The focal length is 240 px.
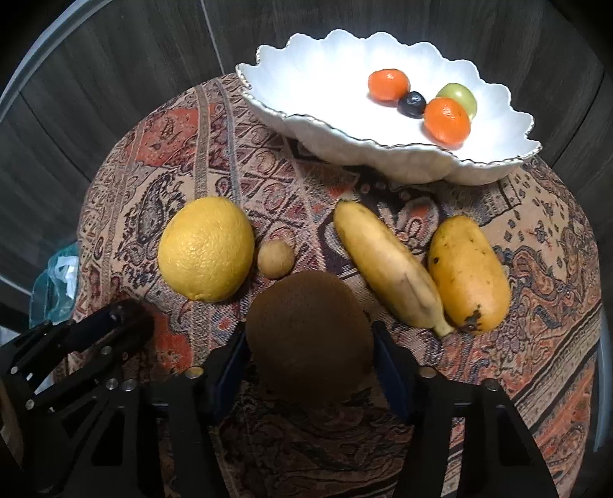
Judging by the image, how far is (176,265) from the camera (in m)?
0.10

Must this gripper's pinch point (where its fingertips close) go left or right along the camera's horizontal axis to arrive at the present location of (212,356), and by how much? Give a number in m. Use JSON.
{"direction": "left", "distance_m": 0.041}

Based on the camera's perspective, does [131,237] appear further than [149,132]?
No

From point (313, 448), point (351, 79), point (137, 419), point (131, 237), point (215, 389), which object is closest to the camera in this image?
point (137, 419)

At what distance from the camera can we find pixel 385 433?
10.3cm

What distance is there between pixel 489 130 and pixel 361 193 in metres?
0.17

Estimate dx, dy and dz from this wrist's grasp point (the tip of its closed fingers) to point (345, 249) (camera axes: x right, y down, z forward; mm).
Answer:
(21, -46, 22)

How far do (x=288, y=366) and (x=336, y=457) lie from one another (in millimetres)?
73

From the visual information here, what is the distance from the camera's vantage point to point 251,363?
125mm

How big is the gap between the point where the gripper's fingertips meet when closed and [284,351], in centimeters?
4.3

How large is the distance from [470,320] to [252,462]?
14.6 cm

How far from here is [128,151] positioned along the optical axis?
22.2 cm

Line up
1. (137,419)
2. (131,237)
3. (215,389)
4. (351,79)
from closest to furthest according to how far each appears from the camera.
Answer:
(137,419) → (215,389) → (131,237) → (351,79)

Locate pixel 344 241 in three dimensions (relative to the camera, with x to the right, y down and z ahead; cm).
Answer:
(2.1, -1.3, 14.0)

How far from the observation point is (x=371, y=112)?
0.20 meters

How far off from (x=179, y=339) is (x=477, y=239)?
19.5 centimetres

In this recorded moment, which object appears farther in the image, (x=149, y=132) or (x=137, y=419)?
(x=149, y=132)

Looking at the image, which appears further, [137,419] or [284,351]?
[284,351]

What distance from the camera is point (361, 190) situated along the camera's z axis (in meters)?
0.17

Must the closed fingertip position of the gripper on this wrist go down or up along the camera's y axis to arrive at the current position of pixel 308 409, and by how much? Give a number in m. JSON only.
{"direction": "down", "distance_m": 0.044}

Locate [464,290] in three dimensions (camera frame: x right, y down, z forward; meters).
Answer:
(0.080, 0.014, 0.103)

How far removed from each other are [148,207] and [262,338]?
0.571 ft

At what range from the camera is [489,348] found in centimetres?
11.4

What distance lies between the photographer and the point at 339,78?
0.720 ft

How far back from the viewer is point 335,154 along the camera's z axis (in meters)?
0.13

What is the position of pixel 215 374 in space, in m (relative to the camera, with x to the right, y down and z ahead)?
(-0.035, 0.041, 0.076)
